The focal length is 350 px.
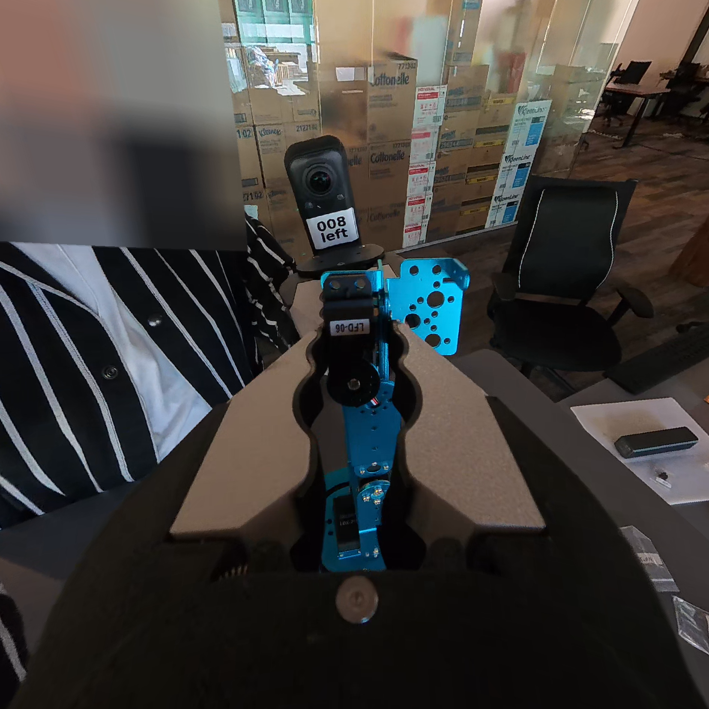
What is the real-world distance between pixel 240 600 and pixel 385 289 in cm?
11.5

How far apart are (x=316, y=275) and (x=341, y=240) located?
0.055 meters

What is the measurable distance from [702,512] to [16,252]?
121.5cm

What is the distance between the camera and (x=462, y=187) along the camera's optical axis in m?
2.972

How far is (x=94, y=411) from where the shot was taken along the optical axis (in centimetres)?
35.9

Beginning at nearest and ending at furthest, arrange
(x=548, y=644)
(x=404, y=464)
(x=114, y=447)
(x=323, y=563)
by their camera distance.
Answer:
(x=548, y=644) < (x=404, y=464) < (x=323, y=563) < (x=114, y=447)

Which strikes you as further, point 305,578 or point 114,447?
point 114,447

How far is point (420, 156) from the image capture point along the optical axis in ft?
8.605

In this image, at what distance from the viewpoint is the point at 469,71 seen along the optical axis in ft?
7.841

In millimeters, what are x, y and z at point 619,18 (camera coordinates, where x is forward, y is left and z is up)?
(2610, -2031, 2567)

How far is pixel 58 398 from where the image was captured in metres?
0.340

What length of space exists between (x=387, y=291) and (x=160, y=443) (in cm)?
38.1

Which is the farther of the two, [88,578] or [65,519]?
[65,519]

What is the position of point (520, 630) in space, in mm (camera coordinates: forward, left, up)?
(46, -23, -37)

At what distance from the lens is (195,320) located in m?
0.401

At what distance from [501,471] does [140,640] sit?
0.220 feet

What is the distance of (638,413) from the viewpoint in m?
0.916

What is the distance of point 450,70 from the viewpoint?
7.645 ft

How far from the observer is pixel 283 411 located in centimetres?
9.0

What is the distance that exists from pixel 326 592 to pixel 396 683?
1.4 centimetres

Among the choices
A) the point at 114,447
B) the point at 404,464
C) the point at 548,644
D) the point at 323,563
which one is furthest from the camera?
the point at 114,447

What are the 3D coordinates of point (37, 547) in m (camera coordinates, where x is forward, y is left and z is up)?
(0.368, 0.331, -0.202)
